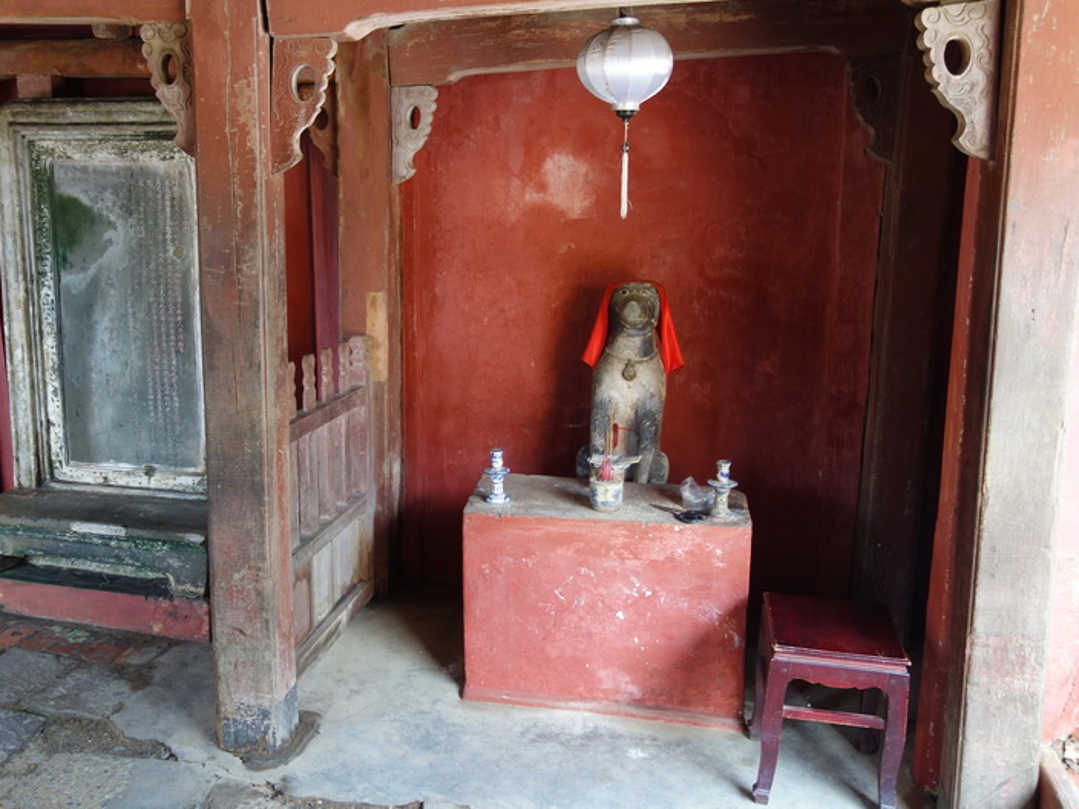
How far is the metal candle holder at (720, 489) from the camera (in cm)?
370.9
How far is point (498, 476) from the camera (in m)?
3.943
